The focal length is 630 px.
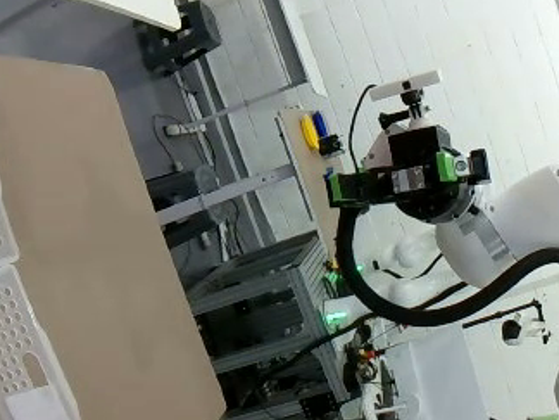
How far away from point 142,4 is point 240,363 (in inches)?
70.20

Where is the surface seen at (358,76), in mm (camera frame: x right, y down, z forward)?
(501, -876, 4035)

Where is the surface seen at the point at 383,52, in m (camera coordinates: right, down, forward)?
(0.661, -1.031, 3.969)

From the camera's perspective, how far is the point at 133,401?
765 millimetres

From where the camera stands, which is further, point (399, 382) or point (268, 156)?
point (268, 156)

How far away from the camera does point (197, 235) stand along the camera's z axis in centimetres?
309.6

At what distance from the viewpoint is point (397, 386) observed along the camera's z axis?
102.66 inches

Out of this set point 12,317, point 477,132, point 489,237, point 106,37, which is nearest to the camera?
point 12,317

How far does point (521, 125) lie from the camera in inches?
150.44

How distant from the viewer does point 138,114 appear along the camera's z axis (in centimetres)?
322.2

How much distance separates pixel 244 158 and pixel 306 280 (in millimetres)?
1853

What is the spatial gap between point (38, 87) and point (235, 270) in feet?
7.303

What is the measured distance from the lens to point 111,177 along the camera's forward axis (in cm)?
91.3

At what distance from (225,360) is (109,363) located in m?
1.971

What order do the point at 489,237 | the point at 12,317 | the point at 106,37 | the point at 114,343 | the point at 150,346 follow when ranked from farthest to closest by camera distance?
1. the point at 106,37
2. the point at 150,346
3. the point at 114,343
4. the point at 489,237
5. the point at 12,317

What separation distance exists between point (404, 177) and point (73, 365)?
16.48 inches

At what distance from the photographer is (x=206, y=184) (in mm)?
3618

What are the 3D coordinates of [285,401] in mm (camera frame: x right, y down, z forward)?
(19, 856, 2726)

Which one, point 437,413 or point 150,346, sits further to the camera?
point 437,413

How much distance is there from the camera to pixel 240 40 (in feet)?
13.584

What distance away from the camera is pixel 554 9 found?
3.641 metres

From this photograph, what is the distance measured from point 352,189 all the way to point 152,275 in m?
0.452
